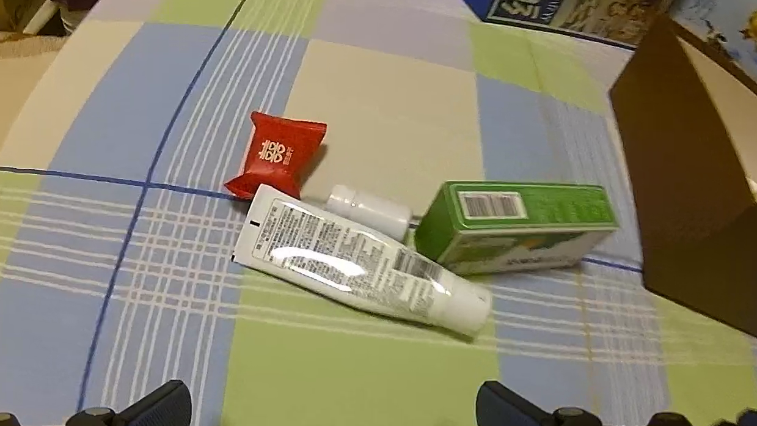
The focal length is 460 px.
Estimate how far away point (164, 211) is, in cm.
25.6
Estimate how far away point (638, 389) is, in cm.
25.1
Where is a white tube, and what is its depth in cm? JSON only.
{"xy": [364, 269], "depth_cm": 24.2}
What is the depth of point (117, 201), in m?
0.254
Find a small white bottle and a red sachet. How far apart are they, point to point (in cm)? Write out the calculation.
Small white bottle: at (367, 206), depth ≈ 25.3 cm
Red sachet: at (280, 154), depth ≈ 25.6 cm
Offset in the image plane ≈ 5.9 cm
Depth offset = 25.6 - 25.3 = 0.3 cm
Distance = sqrt(offset in the image plane^2 + depth offset^2) = sqrt(5.9^2 + 0.3^2) = 5.9 cm
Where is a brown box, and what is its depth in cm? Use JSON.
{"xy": [712, 242], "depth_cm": 22.6}
